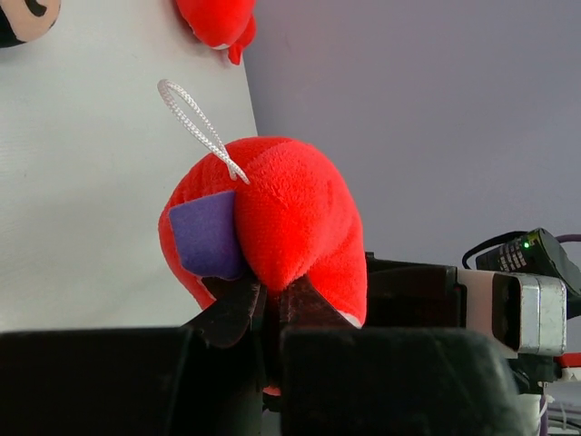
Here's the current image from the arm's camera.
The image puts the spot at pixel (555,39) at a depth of 53.3 cm.
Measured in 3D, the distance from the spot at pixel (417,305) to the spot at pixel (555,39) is 54.3 cm.
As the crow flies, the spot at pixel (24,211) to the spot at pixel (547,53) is 71.5 cm.
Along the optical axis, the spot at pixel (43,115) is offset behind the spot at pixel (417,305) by 8.4 cm.
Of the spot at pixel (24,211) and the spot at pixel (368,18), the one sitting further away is the spot at pixel (368,18).
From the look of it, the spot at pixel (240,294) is 9.9 cm from the camera.
